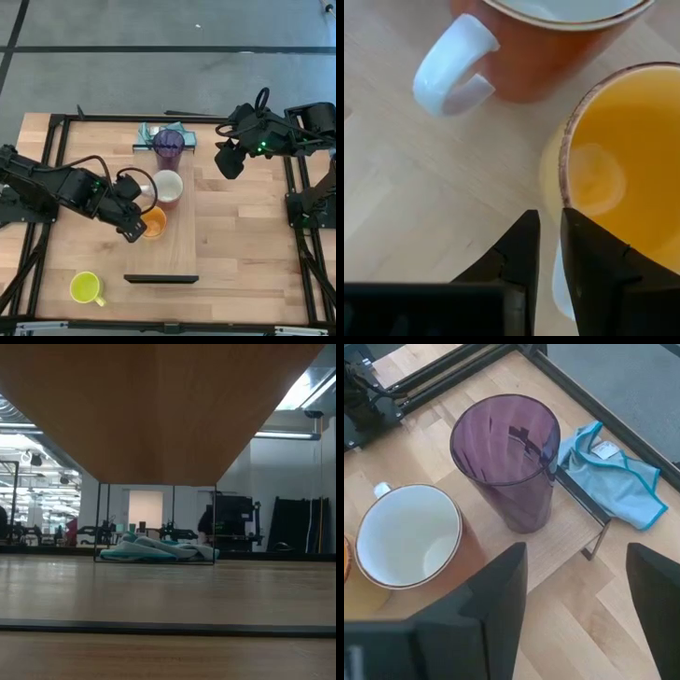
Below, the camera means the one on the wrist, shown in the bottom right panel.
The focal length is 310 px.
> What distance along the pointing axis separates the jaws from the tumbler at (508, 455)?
about 9.2 inches
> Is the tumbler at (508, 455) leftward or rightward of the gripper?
left
